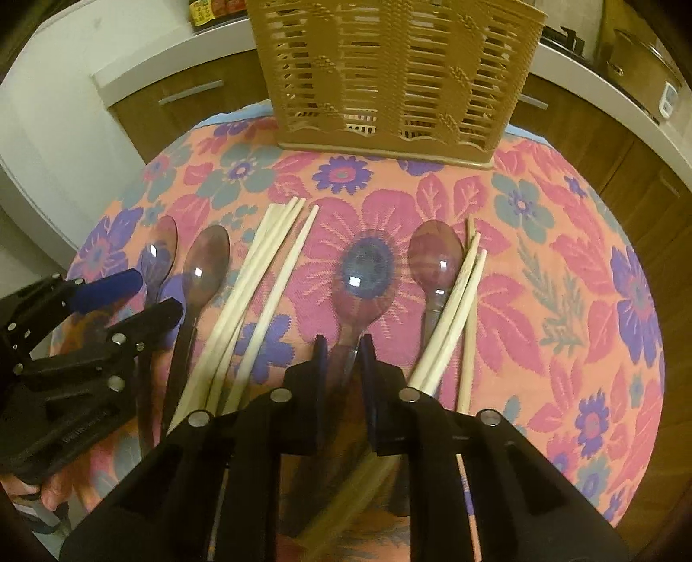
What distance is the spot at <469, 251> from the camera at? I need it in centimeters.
~14.1cm
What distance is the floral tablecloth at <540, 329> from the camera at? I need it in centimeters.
~12.6cm
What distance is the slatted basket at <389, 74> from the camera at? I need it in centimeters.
~12.7cm
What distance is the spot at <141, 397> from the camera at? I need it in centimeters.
~11.7cm
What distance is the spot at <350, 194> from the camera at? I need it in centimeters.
~17.2cm
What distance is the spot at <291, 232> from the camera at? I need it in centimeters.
~16.1cm
